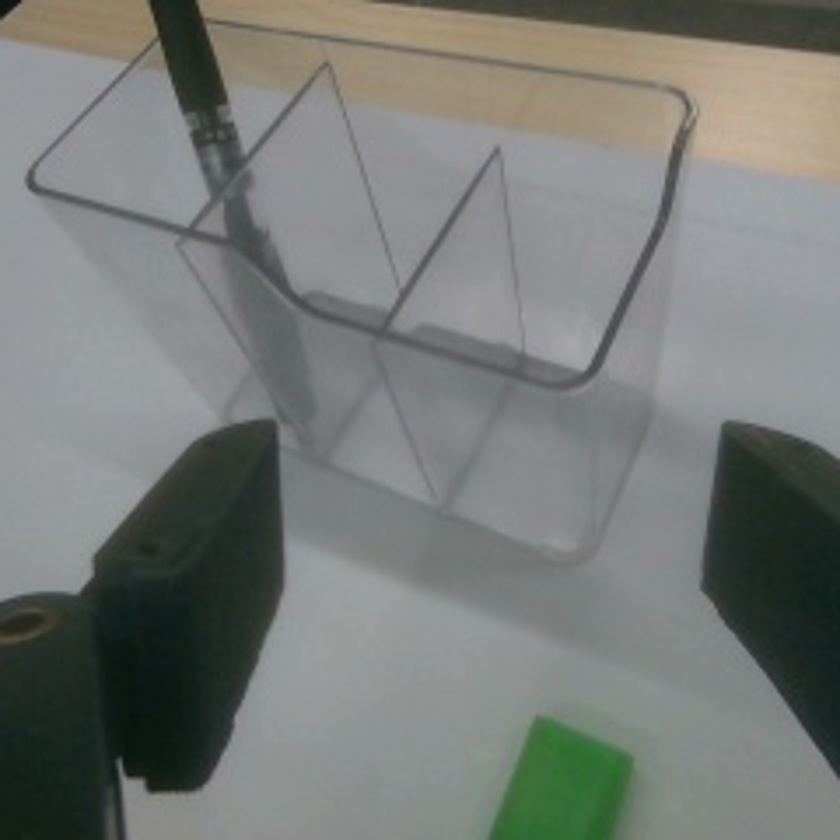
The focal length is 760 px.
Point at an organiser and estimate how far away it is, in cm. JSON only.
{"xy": [470, 316], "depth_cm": 17.7}
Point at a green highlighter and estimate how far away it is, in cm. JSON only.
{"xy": [572, 771], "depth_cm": 16.5}
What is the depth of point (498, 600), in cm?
20.2
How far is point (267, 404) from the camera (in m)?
0.210
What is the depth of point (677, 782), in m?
0.173
